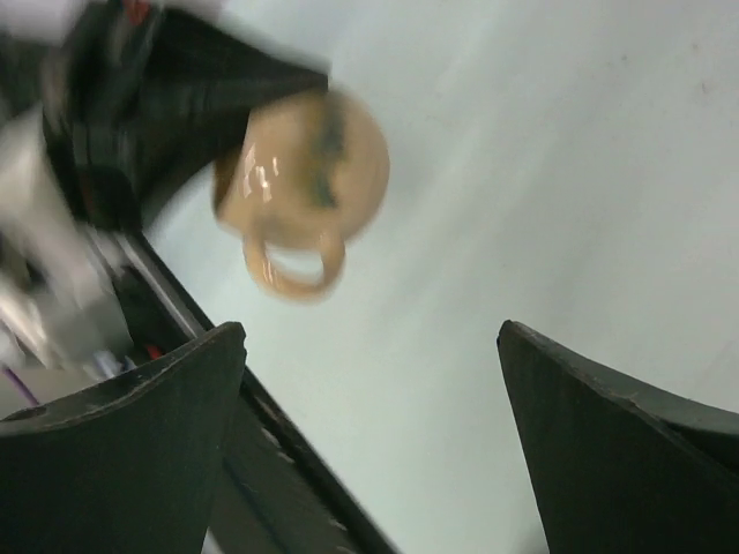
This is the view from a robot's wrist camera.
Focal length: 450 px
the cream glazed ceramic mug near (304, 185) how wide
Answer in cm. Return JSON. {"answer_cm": 7.6}
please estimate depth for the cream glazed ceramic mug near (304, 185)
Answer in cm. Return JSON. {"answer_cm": 22.7}
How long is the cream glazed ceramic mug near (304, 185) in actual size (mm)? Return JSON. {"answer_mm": 109}
